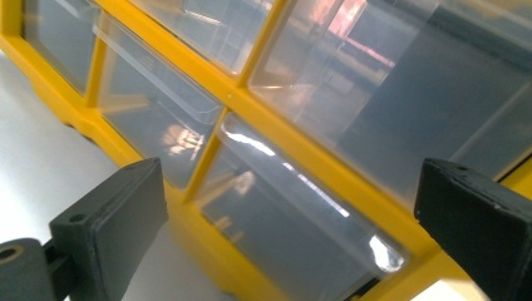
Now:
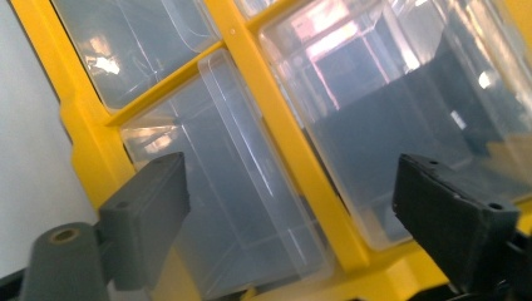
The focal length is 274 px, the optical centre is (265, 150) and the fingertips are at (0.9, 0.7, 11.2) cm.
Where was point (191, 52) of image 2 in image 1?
[209, 125]
